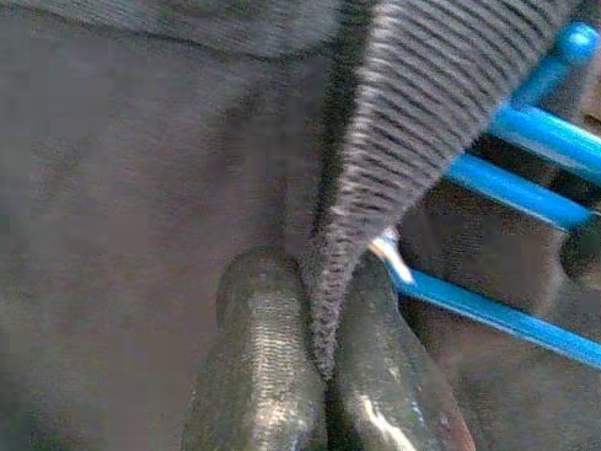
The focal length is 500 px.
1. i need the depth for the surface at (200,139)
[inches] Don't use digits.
Four inches
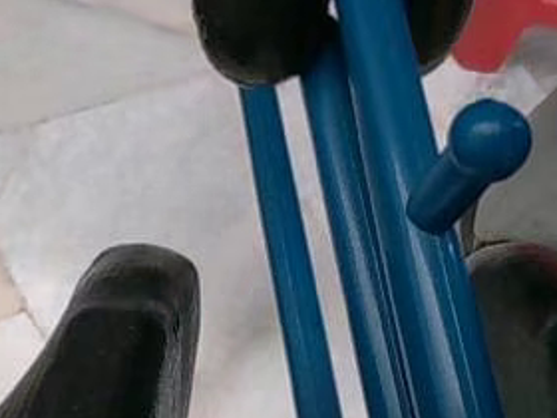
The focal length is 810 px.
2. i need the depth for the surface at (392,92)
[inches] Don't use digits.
Three inches
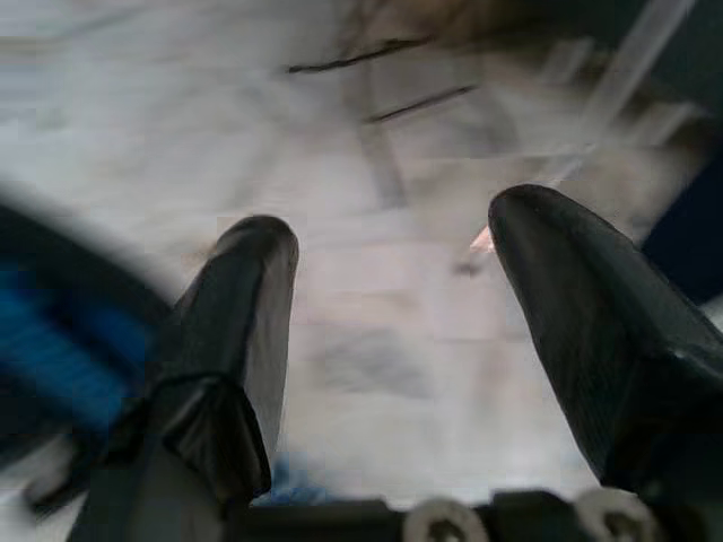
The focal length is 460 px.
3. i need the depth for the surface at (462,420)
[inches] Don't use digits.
Thirty-two inches
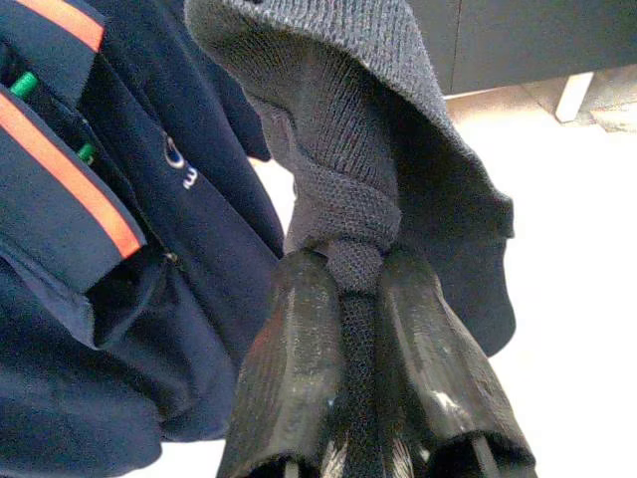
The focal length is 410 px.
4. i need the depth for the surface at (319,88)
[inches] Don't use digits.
Three inches
